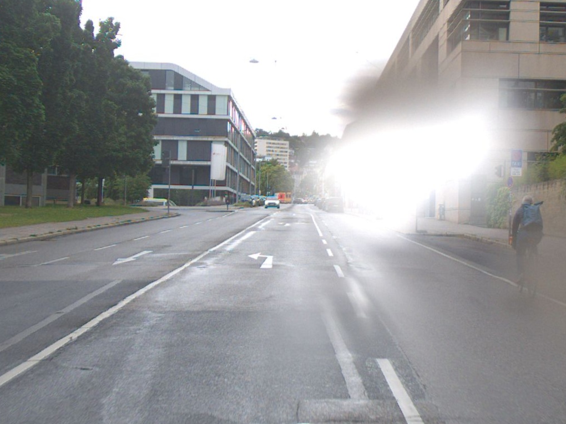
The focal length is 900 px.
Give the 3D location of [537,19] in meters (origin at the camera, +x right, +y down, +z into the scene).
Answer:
(15.44, -11.17, 53.60)

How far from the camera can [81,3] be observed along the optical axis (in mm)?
56588

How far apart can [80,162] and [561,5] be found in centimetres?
3463

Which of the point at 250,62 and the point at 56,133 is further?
the point at 56,133

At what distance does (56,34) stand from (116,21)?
19.3m

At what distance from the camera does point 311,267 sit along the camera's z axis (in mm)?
18782

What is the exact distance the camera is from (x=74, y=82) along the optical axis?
57.6 meters

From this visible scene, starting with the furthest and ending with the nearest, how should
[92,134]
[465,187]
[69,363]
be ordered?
[92,134] → [465,187] → [69,363]

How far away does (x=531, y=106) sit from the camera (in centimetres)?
5396

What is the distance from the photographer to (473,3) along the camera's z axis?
178ft

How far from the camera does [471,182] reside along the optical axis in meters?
53.4

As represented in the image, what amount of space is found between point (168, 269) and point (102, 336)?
8.13 m

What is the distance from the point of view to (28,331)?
10148mm

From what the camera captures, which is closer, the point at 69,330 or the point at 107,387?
the point at 107,387

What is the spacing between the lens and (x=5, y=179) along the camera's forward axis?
199ft

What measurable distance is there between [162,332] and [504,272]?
1131 centimetres

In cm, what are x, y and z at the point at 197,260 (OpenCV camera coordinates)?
(-196, 105, 2062)

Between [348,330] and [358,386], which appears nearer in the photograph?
[358,386]

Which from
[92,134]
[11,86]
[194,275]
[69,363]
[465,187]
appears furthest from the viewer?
[92,134]

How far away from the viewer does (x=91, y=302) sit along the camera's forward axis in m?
12.6

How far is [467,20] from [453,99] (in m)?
6.31

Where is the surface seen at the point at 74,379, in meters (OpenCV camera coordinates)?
(-1.73, 1.33, 7.55)

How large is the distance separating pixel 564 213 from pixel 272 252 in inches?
600
